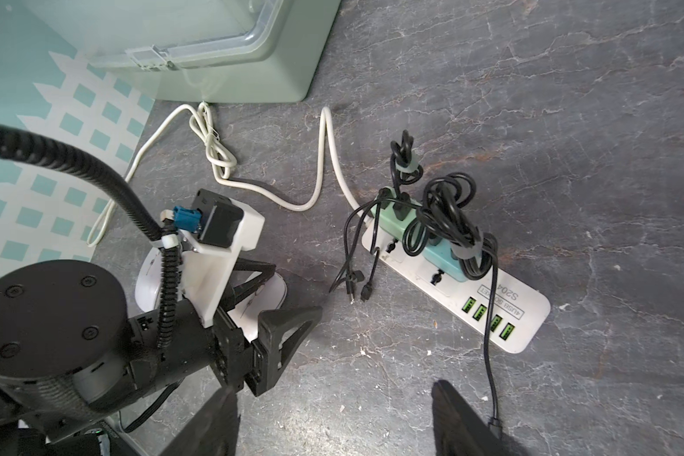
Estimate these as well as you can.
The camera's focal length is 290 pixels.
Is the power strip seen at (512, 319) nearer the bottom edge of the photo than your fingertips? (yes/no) no
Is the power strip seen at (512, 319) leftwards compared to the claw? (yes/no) no
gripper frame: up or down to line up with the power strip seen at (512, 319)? down
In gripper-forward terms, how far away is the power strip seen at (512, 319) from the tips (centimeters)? about 11.8 centimeters
